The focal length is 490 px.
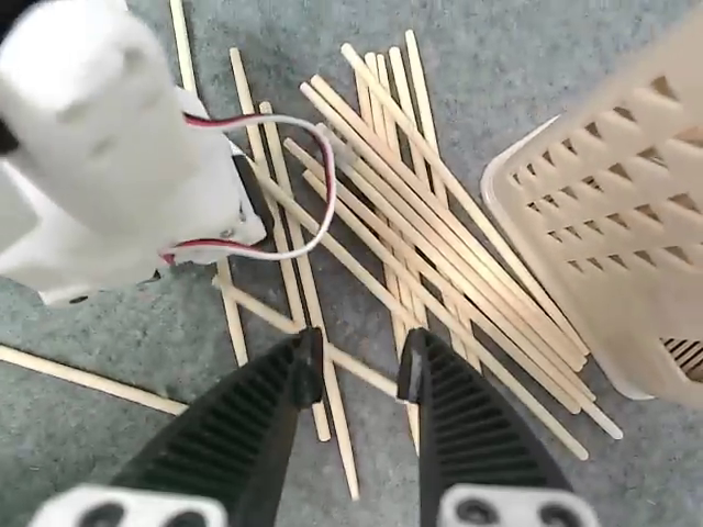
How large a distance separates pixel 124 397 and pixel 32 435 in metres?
0.04

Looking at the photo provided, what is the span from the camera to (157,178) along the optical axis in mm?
119

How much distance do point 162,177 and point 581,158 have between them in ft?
0.44

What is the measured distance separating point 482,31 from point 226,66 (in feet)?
0.44

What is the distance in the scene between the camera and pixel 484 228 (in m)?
0.25

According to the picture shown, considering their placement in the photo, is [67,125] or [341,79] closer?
[67,125]

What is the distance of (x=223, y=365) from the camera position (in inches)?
9.29

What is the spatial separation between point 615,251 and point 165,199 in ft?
0.52

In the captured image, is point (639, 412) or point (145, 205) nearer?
point (145, 205)

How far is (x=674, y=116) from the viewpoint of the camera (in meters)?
0.13

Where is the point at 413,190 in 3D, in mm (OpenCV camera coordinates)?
(25, -37, 245)

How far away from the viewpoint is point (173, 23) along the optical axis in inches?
9.74

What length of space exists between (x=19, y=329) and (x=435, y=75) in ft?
0.78

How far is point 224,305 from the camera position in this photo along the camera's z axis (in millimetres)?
237

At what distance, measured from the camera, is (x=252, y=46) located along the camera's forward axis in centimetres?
25.0

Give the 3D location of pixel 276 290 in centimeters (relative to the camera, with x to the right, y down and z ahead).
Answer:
(-4.2, 1.3, 24.1)

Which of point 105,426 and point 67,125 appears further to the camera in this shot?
point 105,426

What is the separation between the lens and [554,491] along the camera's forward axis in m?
0.08

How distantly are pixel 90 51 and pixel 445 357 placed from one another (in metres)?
0.10

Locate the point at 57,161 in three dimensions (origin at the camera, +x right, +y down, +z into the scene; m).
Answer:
(-0.060, -0.020, 0.098)

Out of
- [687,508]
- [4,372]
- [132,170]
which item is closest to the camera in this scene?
[132,170]

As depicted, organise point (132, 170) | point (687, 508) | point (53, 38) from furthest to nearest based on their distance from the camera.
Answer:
point (687, 508), point (132, 170), point (53, 38)

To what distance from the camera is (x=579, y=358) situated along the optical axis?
0.25 m
